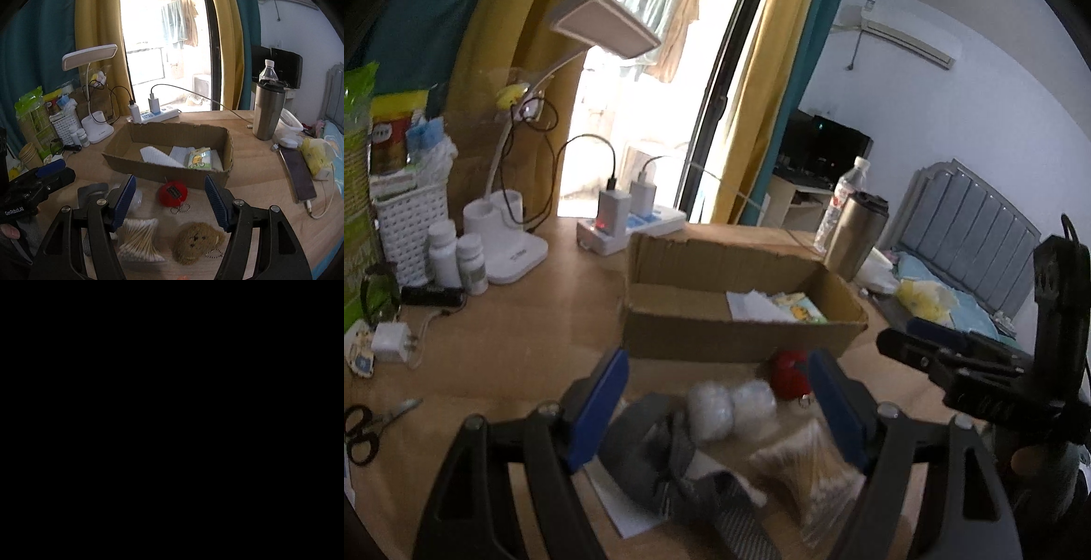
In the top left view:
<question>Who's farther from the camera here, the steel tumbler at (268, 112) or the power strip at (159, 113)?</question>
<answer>The power strip.</answer>
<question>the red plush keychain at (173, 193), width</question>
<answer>About 5.4 cm.</answer>
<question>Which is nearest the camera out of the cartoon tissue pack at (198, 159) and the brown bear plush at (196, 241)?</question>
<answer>The brown bear plush.</answer>
